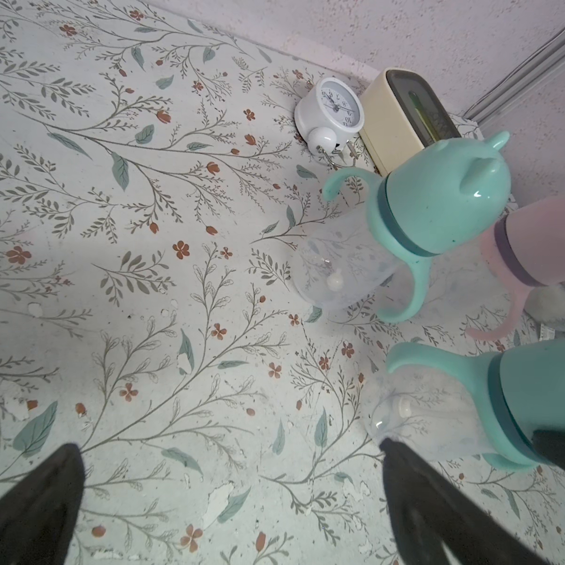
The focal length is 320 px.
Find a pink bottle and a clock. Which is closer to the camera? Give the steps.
Pink bottle: pixel (560, 236), depth ≈ 25.4 cm
Clock: pixel (327, 110), depth ≈ 39.5 cm
Comparison: 25.4 < 39.5
Closer to the camera: pink bottle
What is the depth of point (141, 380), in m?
0.23
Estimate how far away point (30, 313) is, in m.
0.22
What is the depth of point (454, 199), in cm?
18.9
